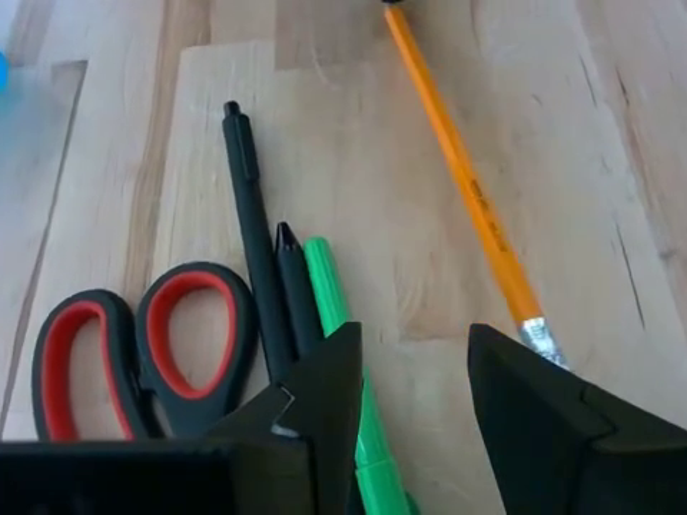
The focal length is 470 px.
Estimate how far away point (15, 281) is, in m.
0.172
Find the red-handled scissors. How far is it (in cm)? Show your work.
Location: (145, 376)
Edges: (35, 355), (255, 347)
Size in the image = sqrt((255 - 35)^2 + (355 - 347)^2) = 220 px
Actual size ≈ 7.4 cm
Distance from the camera = focal length * actual size / size in the image = 470 * 7.4 / 220 = 15.8 cm
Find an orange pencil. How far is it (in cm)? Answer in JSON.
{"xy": [523, 305], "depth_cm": 15.3}
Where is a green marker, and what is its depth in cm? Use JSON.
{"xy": [377, 469], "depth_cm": 13.0}
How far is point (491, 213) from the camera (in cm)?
16.7
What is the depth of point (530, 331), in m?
0.149
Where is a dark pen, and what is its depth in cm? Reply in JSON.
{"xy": [236, 123], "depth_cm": 17.9}
